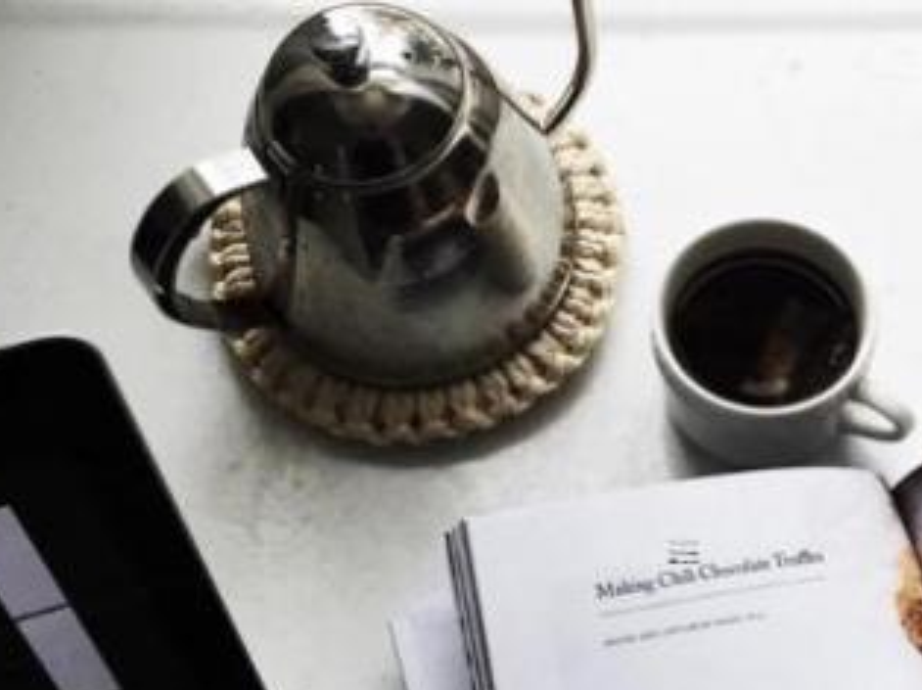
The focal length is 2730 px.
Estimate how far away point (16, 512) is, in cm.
80.2
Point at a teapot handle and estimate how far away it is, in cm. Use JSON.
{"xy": [183, 230], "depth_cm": 86.7}
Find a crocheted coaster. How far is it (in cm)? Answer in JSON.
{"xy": [459, 394], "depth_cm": 95.0}
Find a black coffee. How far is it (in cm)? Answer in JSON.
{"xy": [764, 330], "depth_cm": 93.9}
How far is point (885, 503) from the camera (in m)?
0.940
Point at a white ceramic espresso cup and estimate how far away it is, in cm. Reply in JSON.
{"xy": [773, 421], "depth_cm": 91.4}
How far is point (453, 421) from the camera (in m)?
0.948
